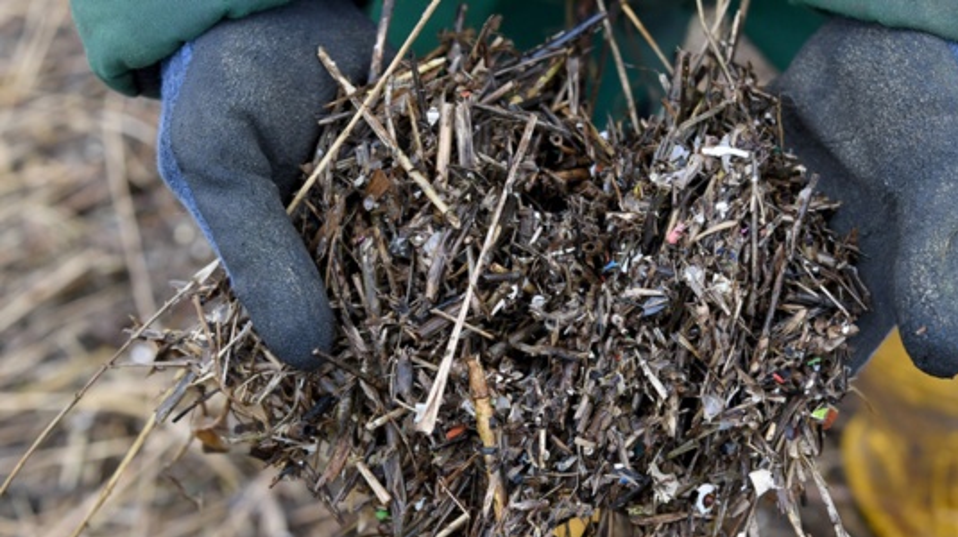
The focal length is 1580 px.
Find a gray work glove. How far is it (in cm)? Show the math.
Pixel: (905, 172)
Opposite edges: (876, 25), (940, 376)
Size in the image = √((940 − 876)² + (376 − 25)²) = 357 px
Actual size ≈ 13.5 cm
Depth = focal length × actual size / size in the image = 1580 × 13.5 / 357 = 59.7 cm
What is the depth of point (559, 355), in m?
0.581
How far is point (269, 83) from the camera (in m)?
0.607
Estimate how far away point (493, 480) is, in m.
0.579
